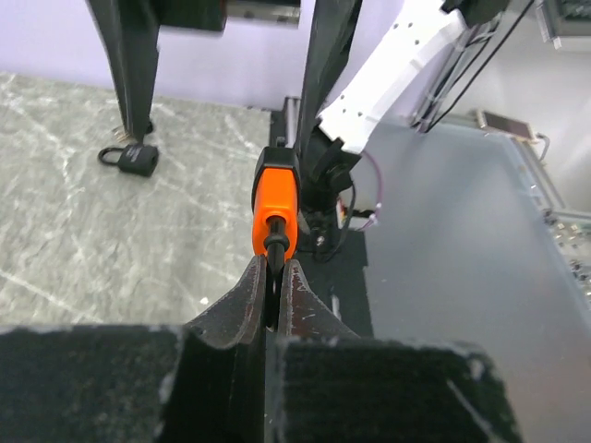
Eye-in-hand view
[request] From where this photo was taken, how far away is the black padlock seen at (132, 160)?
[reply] around 22.1 in
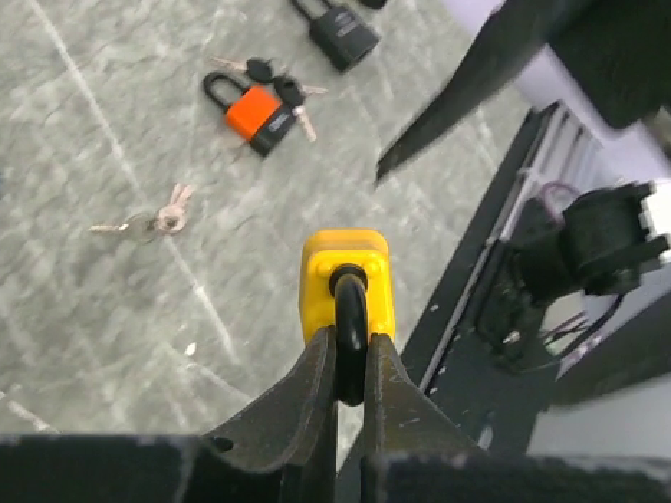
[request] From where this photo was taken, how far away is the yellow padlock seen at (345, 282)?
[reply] around 5.7 in
